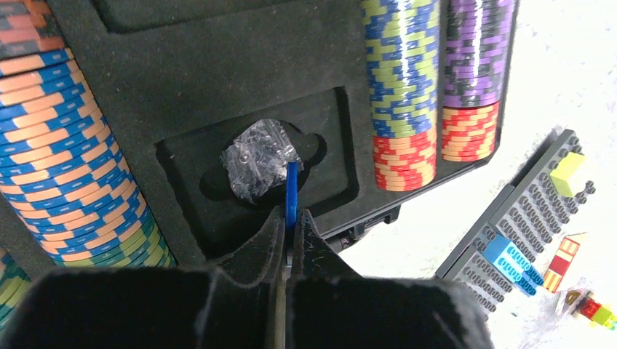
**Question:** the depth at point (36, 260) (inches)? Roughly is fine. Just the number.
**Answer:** 5

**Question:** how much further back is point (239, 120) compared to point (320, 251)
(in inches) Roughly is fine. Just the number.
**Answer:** 2

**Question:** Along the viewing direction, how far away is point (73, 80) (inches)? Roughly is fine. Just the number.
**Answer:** 4

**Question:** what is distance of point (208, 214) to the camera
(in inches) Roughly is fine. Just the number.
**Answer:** 6

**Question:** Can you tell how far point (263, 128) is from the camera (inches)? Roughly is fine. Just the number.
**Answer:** 6

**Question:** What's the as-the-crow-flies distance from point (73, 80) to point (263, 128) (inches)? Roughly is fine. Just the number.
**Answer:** 3

